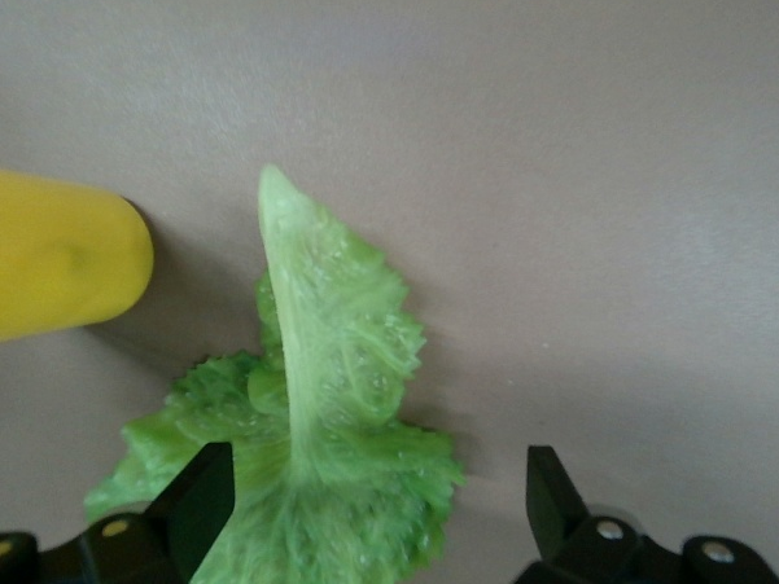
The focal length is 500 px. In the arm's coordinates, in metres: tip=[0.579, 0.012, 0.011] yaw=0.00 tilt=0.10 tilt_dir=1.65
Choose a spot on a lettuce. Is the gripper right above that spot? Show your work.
Lettuce: pixel (344, 487)
Spot straight below the gripper: (385, 457)
Gap right in the image ≈ -0.014 m
Gap up in the image ≈ -0.009 m
Image right, in the arm's axes = (cos(yaw), sin(yaw)) = (cos(0.00), sin(0.00)) = (1.000, 0.000)
Image up, in the arm's axes = (-sin(yaw), cos(yaw)) = (0.000, 1.000)
Move = gap right * image right + gap up * image up = -0.014 * (1.000, 0.000) + (-0.009) * (0.000, 1.000) = (-0.014, -0.009) m
New position = tip + move = (0.579, 0.012) + (-0.014, -0.009) = (0.565, 0.003) m
Distance to move = sqrt((-0.014)^2 + (-0.009)^2) = 0.017 m
Lined up (within 0.02 m)? 0.017 < 0.02, so yes
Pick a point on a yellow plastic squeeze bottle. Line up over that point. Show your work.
Yellow plastic squeeze bottle: pixel (75, 247)
Spot straight below the gripper: (385, 457)
Gap right in the image ≈ -0.080 m
Gap up in the image ≈ 0.069 m
Image right, in the arm's axes = (cos(yaw), sin(yaw)) = (cos(0.00), sin(0.00)) = (1.000, 0.000)
Image up, in the arm's axes = (-sin(yaw), cos(yaw)) = (0.000, 1.000)
Move = gap right * image right + gap up * image up = -0.080 * (1.000, 0.000) + 0.069 * (0.000, 1.000) = (-0.080, 0.069) m
New position = tip + move = (0.579, 0.012) + (-0.080, 0.069) = (0.499, 0.081) m
Distance to move = sqrt((-0.080)^2 + 0.069^2) = 0.106 m
Lined up already (within 0.02 m)? 0.106 >= 0.02, so no
